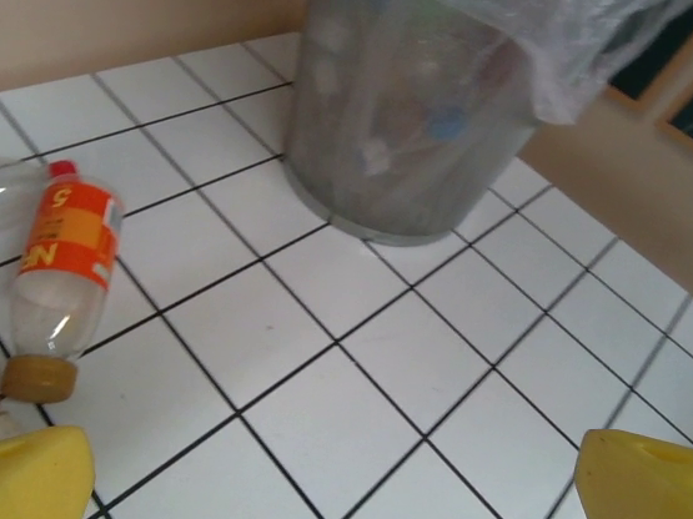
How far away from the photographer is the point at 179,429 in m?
0.324

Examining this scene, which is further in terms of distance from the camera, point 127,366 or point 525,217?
point 525,217

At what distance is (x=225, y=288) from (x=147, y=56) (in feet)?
1.113

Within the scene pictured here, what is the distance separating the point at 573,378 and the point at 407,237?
7.78 inches

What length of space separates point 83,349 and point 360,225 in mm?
255

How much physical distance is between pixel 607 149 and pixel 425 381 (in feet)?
1.404

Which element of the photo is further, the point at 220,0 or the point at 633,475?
the point at 220,0

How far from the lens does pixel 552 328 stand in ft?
1.576

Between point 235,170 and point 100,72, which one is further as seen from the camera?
point 100,72

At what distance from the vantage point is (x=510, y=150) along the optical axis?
1.369 feet

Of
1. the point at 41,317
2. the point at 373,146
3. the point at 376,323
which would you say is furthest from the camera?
the point at 376,323

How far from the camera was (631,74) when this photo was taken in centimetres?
58.9

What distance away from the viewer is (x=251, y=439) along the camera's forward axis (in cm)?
33.4

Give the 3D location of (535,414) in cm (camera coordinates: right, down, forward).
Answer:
(15.7, 13.0, 41.2)

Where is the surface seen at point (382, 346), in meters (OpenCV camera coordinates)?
(0.030, 0.073, 0.412)

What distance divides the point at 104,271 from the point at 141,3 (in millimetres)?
346

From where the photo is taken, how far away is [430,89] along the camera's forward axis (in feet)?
1.138

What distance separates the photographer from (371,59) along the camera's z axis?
0.343 metres

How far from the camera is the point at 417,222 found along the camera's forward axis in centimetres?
46.4

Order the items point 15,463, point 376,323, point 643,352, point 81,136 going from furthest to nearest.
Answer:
point 643,352 > point 81,136 > point 376,323 > point 15,463

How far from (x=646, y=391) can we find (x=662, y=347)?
0.223 ft

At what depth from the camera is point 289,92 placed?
23.74 inches

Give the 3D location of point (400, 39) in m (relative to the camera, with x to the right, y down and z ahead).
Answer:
(0.035, -0.143, 0.324)
